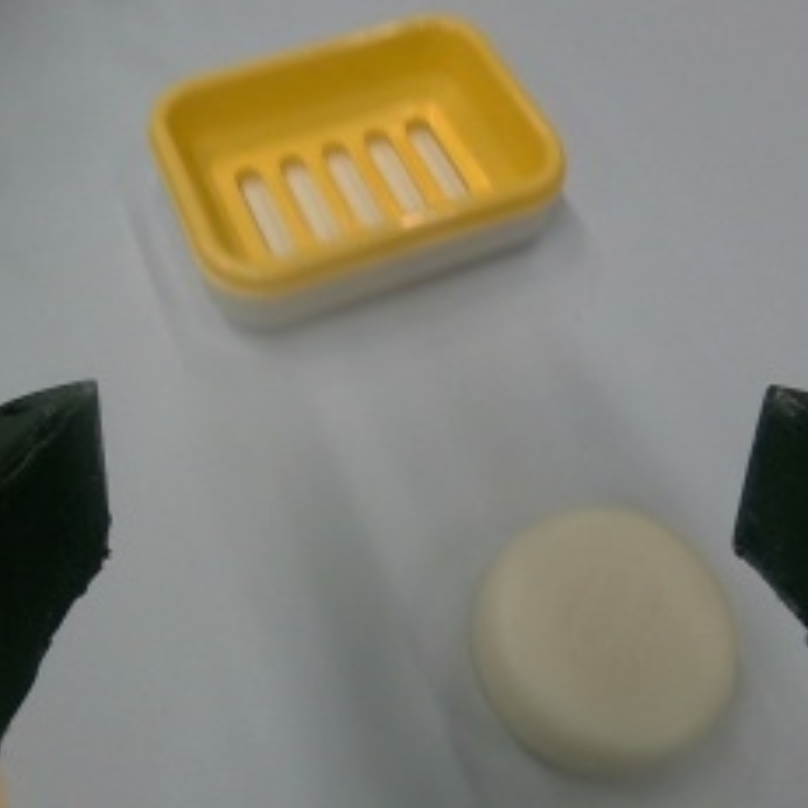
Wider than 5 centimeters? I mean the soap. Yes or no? yes
